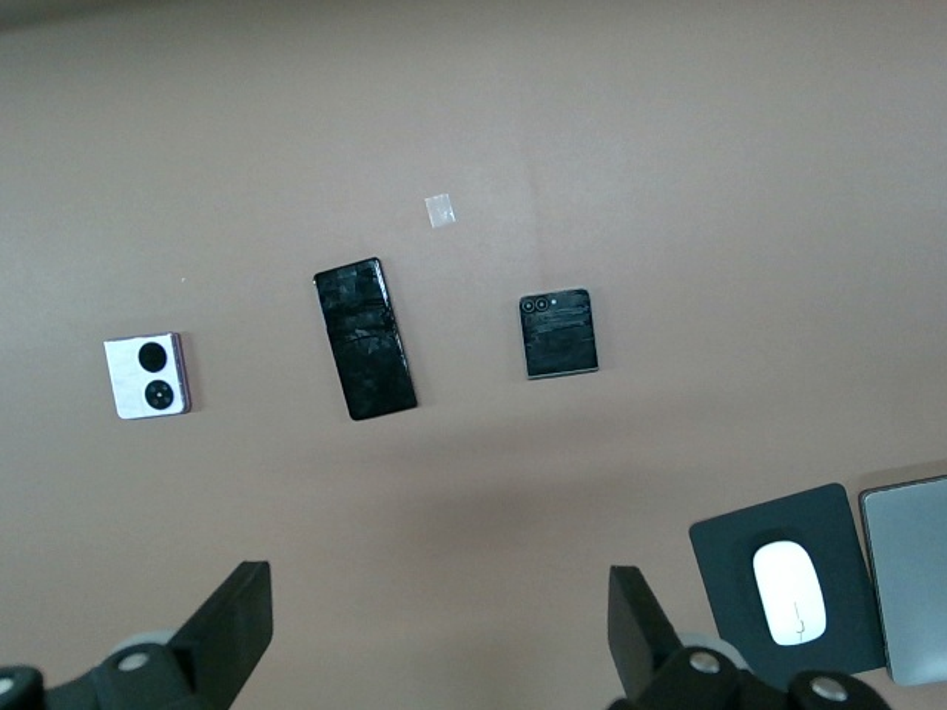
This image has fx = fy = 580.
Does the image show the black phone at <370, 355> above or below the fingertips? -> above
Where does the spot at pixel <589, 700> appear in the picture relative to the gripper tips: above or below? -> below
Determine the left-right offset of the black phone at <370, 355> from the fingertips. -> 10.0 cm to the left
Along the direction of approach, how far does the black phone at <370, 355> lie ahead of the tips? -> 42.4 cm
